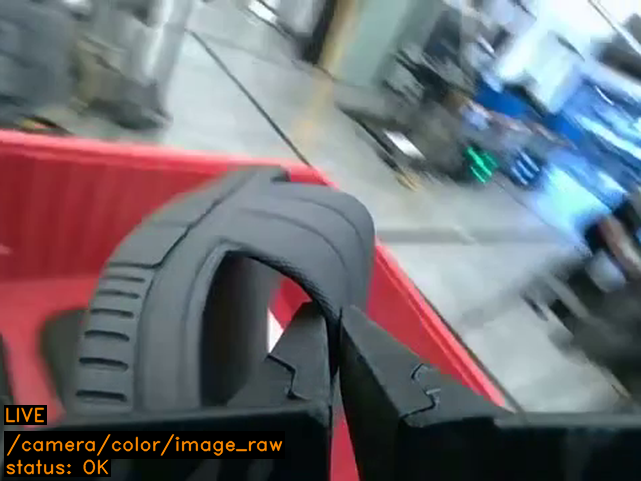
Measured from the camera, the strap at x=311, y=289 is ten centimetres away.
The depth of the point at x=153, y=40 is two hundred ninety-one centimetres.
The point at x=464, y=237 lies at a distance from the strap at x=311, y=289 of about three hundred ninety-seven centimetres.
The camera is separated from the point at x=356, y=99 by five hundred sixty-six centimetres.
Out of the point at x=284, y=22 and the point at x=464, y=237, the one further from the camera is the point at x=284, y=22.
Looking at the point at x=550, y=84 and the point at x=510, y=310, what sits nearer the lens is the point at x=510, y=310.
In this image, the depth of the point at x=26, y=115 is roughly two hundred twenty-one centimetres.
